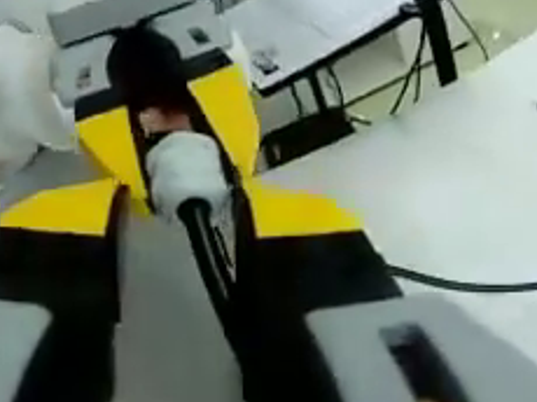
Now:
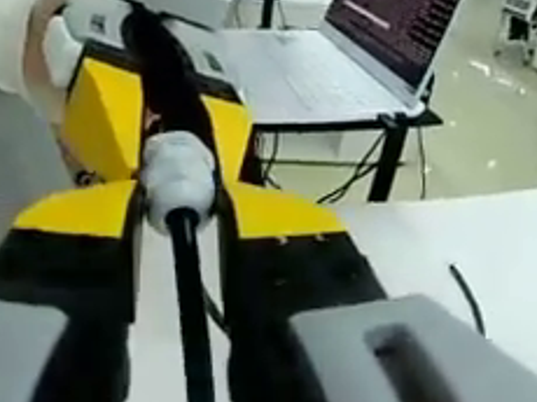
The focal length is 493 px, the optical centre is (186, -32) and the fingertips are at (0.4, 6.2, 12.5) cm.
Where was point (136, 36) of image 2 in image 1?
[117, 63]
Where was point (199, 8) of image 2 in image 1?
out of view
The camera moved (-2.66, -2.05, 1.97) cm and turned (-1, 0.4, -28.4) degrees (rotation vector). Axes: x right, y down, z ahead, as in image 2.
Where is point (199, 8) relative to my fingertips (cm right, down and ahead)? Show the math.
Same point in image 1: out of view, so can't triangulate
Estimated depth ≈ 25.3 cm
Right of the camera = (x − centre x) × depth ÷ focal length = (199 − 186) × 25.3 ÷ 493 = 0.7 cm
Down from the camera = (y − centre y) × depth ÷ focal length = (8 − (-32)) × 25.3 ÷ 493 = 2.1 cm
From the fingertips = (right, down, depth) − fingertips = (0.7, 2.1, 25.3) − (0.4, 6.2, 12.5) = (0.3, -4.1, 12.8) cm
Between the fingers? no
